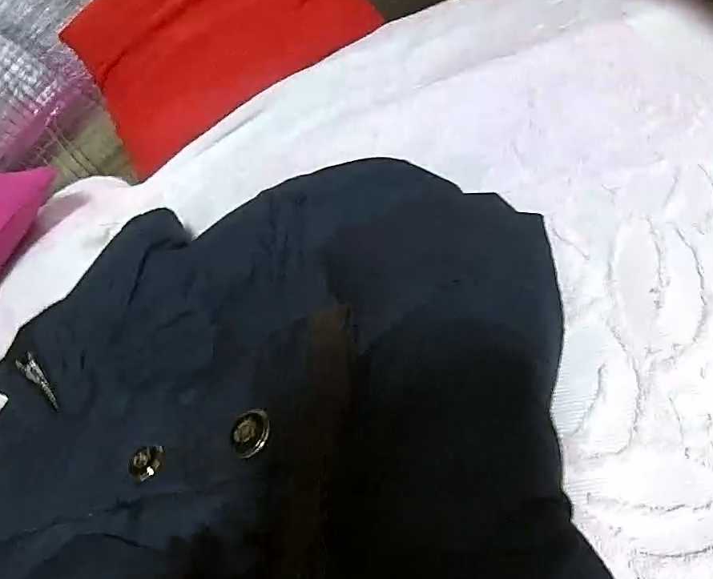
**Question:** Check which of the point at (44, 420) and the jacket at (224, 434) is farther from the camera.
**Answer:** the point at (44, 420)

**Question:** Which is farther away in this picture, the point at (480, 258) or the point at (394, 131)?
**Answer:** the point at (394, 131)

**Question:** Estimate how far from the lens the point at (590, 444) is. Round it.
**Answer:** roughly 14 cm

**Question:** How far away does the point at (465, 344) sit from the point where this was shot? Round it.
**Answer:** roughly 13 cm

**Question:** Which is nearer in depth, the point at (19, 112) or the point at (506, 536)?
**Answer:** the point at (506, 536)

